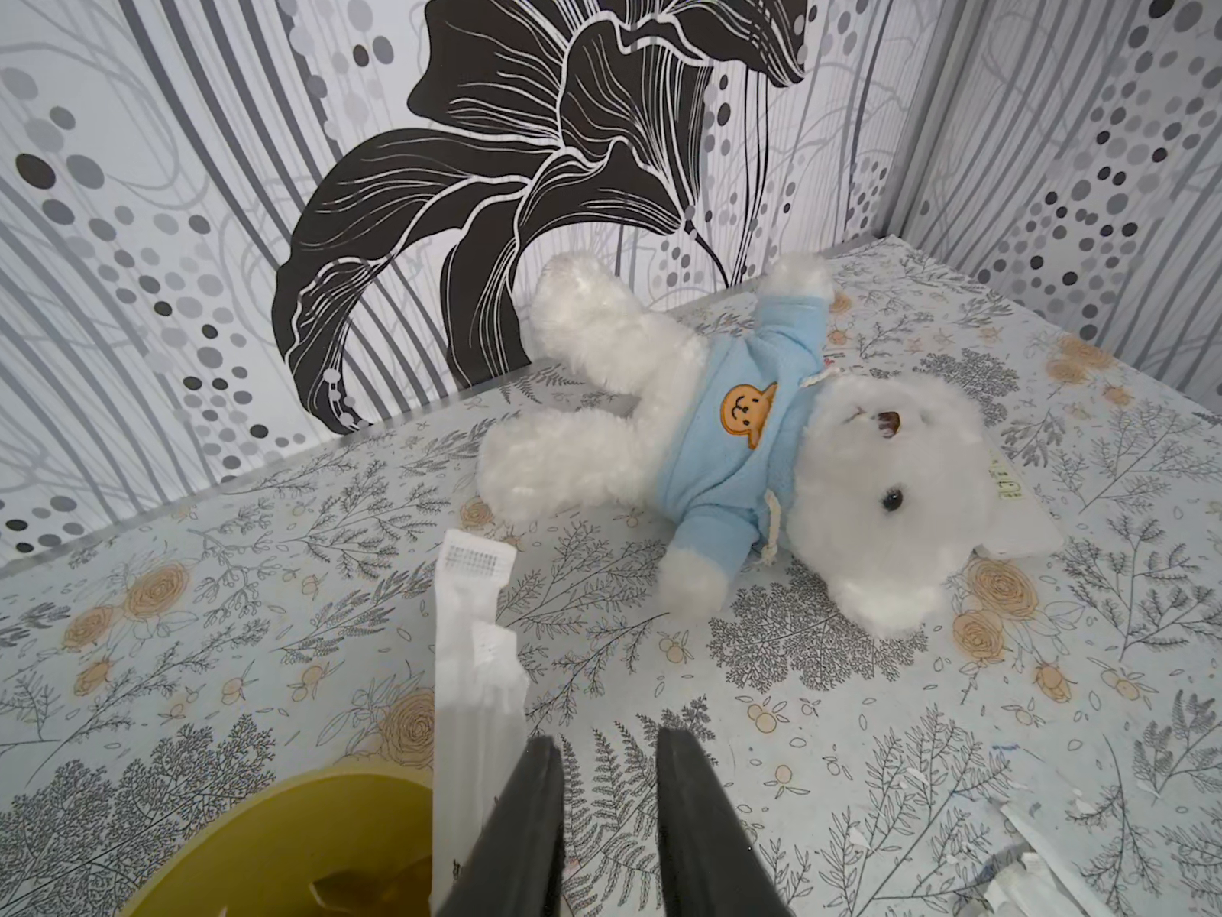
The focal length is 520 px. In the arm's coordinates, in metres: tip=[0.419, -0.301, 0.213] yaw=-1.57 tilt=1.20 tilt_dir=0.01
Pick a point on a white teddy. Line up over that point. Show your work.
White teddy: at (734, 446)
Spot straight below the gripper: (616, 881)
Offset right in the image ≈ 0.075 m
Offset up in the image ≈ 0.185 m
Image right, in the arm's axes = (cos(yaw), sin(yaw)) = (cos(-1.57), sin(-1.57)) = (0.001, -1.000)
Image up, in the arm's axes = (-sin(yaw), cos(yaw)) = (1.000, 0.001)
Move = offset right × image right + offset up × image up = 0.075 × (0.001, -1.000) + 0.185 × (1.000, 0.001) = (0.185, -0.075) m
Target = tip + move = (0.419, -0.301) + (0.185, -0.075) = (0.604, -0.376) m
Distance to move = √(0.185² + (-0.075)²) = 0.200 m
Lined up already (within 0.02 m)? 0.200 ≥ 0.02, so no
